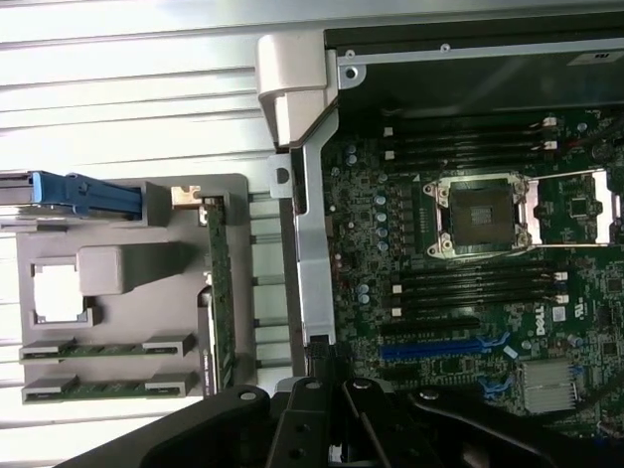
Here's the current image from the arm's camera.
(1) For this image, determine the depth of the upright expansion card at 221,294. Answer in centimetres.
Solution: 30.7 centimetres
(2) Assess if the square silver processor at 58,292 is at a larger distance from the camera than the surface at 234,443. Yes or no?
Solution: yes
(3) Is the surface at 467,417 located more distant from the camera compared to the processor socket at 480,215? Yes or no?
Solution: no
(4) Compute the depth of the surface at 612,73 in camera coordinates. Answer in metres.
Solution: 0.275 metres
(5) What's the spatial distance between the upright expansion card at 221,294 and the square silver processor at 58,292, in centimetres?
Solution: 16.3 centimetres
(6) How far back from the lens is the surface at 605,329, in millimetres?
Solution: 358 millimetres
